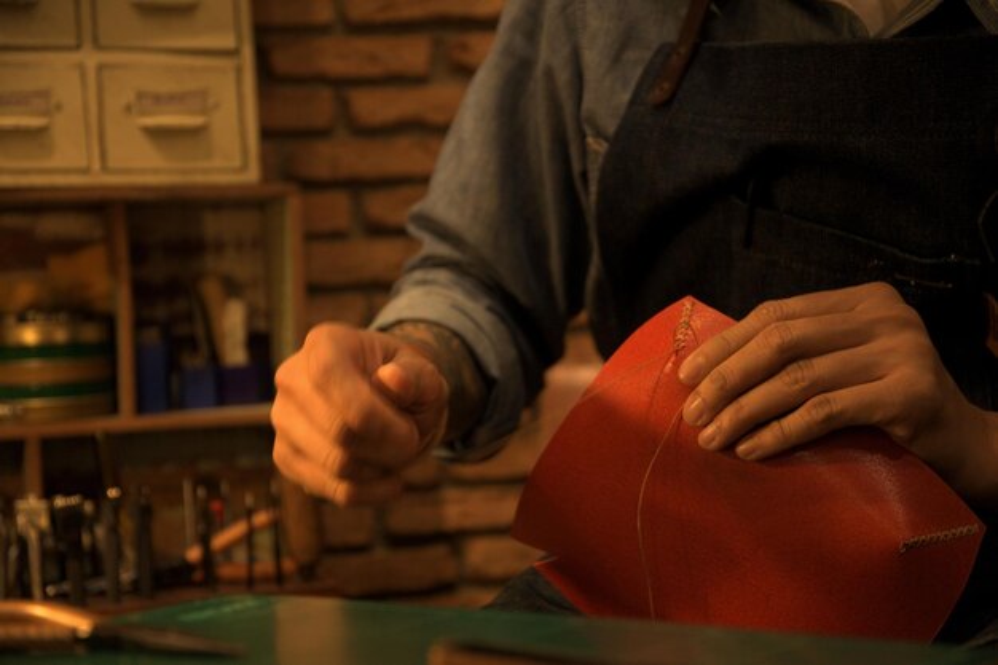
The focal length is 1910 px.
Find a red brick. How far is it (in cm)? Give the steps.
Pixel: (351, 58)
Edges: (268, 59), (431, 55)
Apparent span = √((431 - 268)² + (59 - 55)²) = 163 px
Actual span ≈ 20.7 cm
Depth = focal length × actual span / apparent span = 1910 × 20.7 / 163 = 242.6 cm
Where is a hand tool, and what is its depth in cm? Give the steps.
Pixel: (112, 543)
Edges: (110, 487), (113, 602)
Apparent span = √((113 - 110)² + (602 - 487)²) = 115 px
Actual span ≈ 12.5 cm
Depth = focal length × actual span / apparent span = 1910 × 12.5 / 115 = 207.6 cm
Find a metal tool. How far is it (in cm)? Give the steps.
Pixel: (70, 543)
Edges: (66, 496), (77, 603)
Apparent span = √((77 - 66)² + (603 - 496)²) = 108 px
Actual span ≈ 11.6 cm
Depth = focal length × actual span / apparent span = 1910 × 11.6 / 108 = 205.1 cm
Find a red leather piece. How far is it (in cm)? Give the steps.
Pixel: (737, 512)
Edges: (539, 461), (966, 576)
Apparent span = √((966 - 539)² + (576 - 461)²) = 442 px
Actual span ≈ 26.5 cm
Depth = focal length × actual span / apparent span = 1910 × 26.5 / 442 = 114.5 cm
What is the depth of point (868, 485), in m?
1.12
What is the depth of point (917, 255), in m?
1.26
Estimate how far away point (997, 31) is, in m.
1.27
